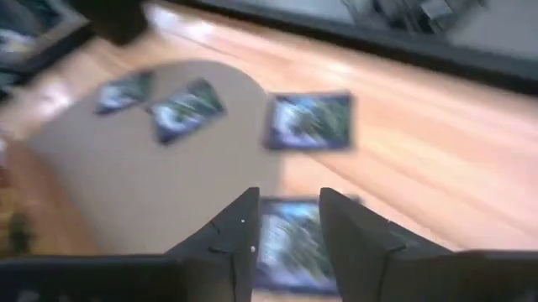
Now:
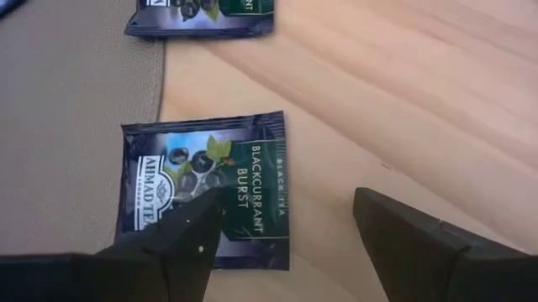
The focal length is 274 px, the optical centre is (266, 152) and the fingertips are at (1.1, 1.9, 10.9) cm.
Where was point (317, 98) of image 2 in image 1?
[380, 188]
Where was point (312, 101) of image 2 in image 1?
[377, 190]
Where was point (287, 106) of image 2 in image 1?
[359, 190]
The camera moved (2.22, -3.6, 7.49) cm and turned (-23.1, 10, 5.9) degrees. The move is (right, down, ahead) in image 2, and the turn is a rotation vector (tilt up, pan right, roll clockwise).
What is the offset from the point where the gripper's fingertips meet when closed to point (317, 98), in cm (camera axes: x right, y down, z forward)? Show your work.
In image 1: (380, 188)
Lens distortion: small
With the camera's turn undone = (380, 188) rotated by (23.1, -10, -5.9) degrees = (327, 67)
Disparity in y = 67 − 98 = -31 px
Pixels from centre = 67 − 152 = -85 px
Depth = (focal length × move down − pixels from centre × move ahead) / disparity = (274 × (-3.6) − (-85) × 7.49) / (-31) = (-986.4 − (-636.65)) / (-31) = -349.75 / (-31) = 11.3 cm
Right of the camera = (x − centre x) × depth / focal length = (317 − 266) × 11.3 / 274 = 2.1 cm
Down from the camera = (y − centre y) × depth / focal length = (98 − 152) × 11.3 / 274 = -2.2 cm
Offset = (right, down, depth) − fingertips = (2.1, -2.2, 11.3) − (1.1, 1.9, 10.9) = (1.0, -4.1, 0.4) cm
Between the fingers? no
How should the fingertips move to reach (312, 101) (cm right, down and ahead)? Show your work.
In image 1: (377, 190)
Lens distortion: small
With the camera's turn undone = (377, 190) rotated by (23.1, -10, -5.9) degrees = (324, 69)
Disparity in y = 69 − 101 = -32 px
Pixels from centre = 69 − 152 = -83 px
Depth = (focal length × move down − pixels from centre × move ahead) / disparity = (274 × (-3.6) − (-83) × 7.49) / (-32) = (-986.4 − (-621.67)) / (-32) = -364.73 / (-32) = 11.4 cm
Right of the camera = (x − centre x) × depth / focal length = (312 − 266) × 11.4 / 274 = 1.9 cm
Down from the camera = (y − centre y) × depth / focal length = (101 − 152) × 11.4 / 274 = -2.1 cm
Offset = (right, down, depth) − fingertips = (1.9, -2.1, 11.4) − (1.1, 1.9, 10.9) = (0.8, -4.0, 0.5) cm
Between the fingers? no
